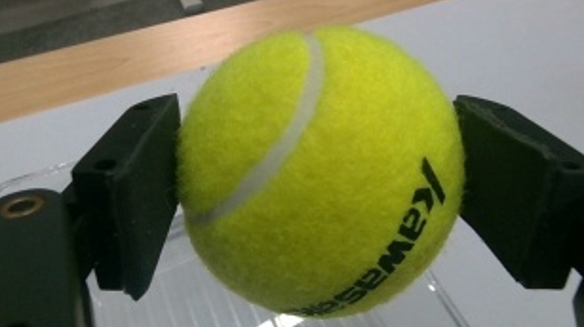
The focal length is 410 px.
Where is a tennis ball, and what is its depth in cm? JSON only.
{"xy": [320, 145], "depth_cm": 7.7}
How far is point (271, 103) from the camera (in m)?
0.08
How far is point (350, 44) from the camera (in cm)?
8.8
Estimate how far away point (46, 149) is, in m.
0.29
